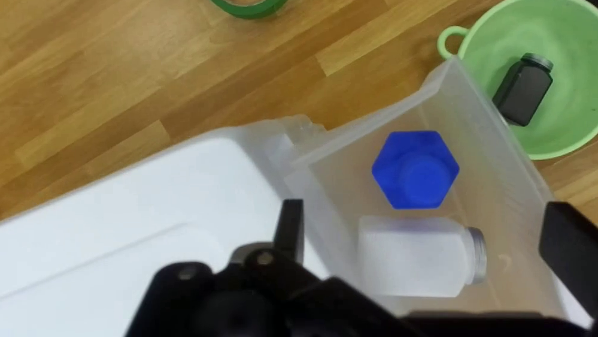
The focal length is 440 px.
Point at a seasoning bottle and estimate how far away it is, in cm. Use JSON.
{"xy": [408, 256], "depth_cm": 22.7}
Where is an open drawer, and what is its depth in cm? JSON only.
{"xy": [492, 149], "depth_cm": 20.7}
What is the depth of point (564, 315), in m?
0.203
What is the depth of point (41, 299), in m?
0.196
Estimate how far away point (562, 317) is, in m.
0.205
